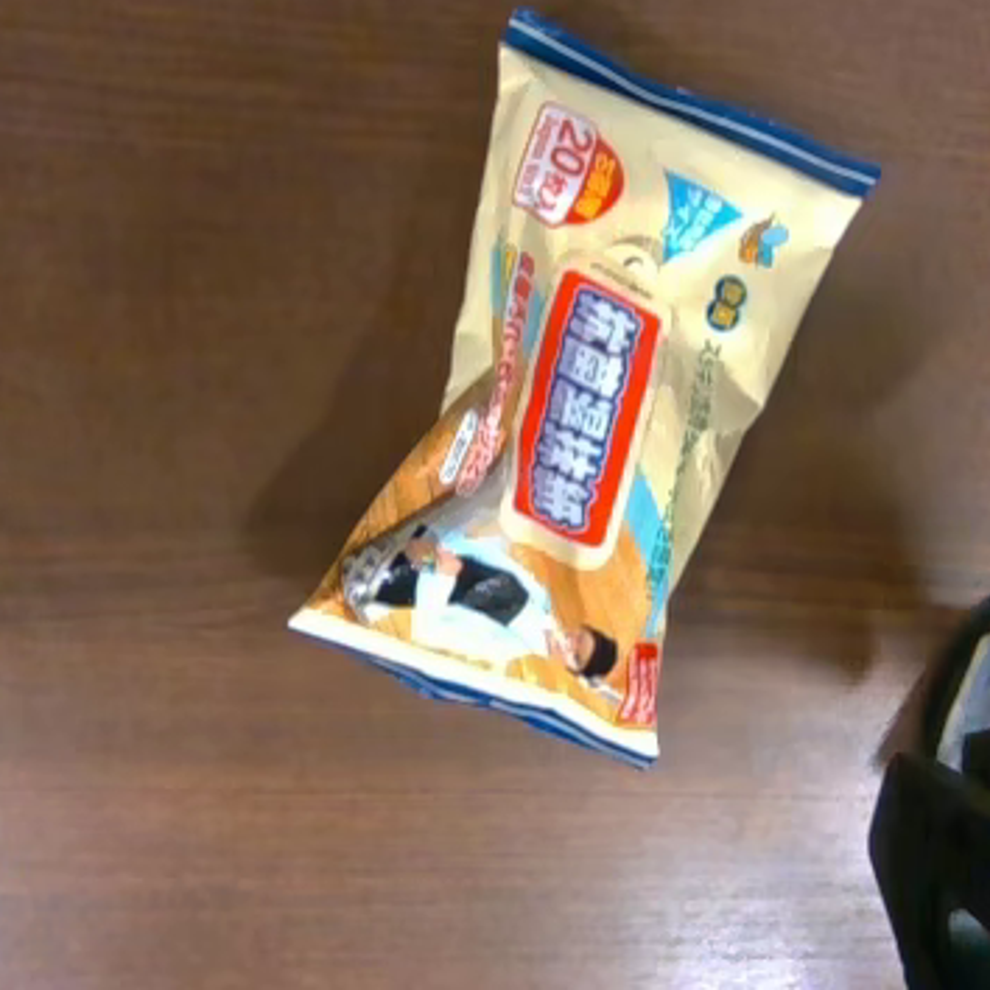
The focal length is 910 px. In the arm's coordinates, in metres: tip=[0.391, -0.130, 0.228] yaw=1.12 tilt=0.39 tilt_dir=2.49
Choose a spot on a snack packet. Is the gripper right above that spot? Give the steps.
Snack packet: at (666, 211)
Spot straight below the gripper: (386, 550)
Gap right in the picture ~ 0.094 m
Gap up in the picture ~ 0.111 m
Picture right, in the arm's axes = (cos(yaw), sin(yaw)) = (cos(1.12), sin(1.12)) = (0.436, 0.900)
Picture up, in the arm's axes = (-sin(yaw), cos(yaw)) = (-0.900, 0.436)
Move = gap right * picture right + gap up * picture up = 0.094 * (0.436, 0.900) + 0.111 * (-0.900, 0.436) = (-0.059, 0.133) m
Target = tip + move = (0.391, -0.130) + (-0.059, 0.133) = (0.332, 0.003) m
Distance to move = sqrt((-0.059)**2 + 0.133**2) = 0.145 m
Lined up (within 0.02 m)? 0.145 >= 0.02, so no
